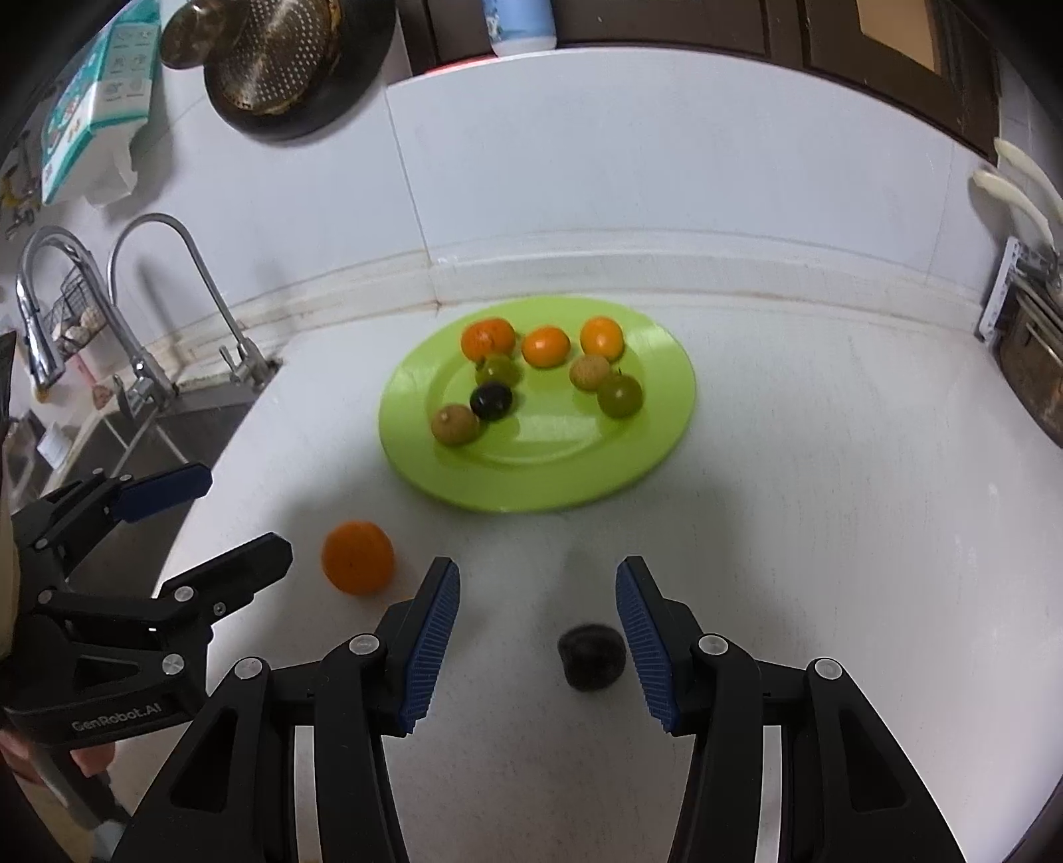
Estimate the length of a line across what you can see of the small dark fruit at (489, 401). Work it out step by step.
Actual span: about 2.7 cm
Opposite edges: (476, 415), (506, 385)
Span in the image = sqrt((506 - 476)^2 + (415 - 385)^2) = 42 px
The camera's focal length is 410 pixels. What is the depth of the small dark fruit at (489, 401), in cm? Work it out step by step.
Distance from the camera = focal length * actual span / span in the image = 410 * 2.7 / 42 = 26.4 cm
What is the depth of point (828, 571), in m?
0.17
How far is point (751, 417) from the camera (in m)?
0.24
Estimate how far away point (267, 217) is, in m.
0.32
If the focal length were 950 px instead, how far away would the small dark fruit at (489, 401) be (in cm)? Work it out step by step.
Distance from the camera = focal length * actual span / span in the image = 950 * 2.7 / 42 = 61.1 cm
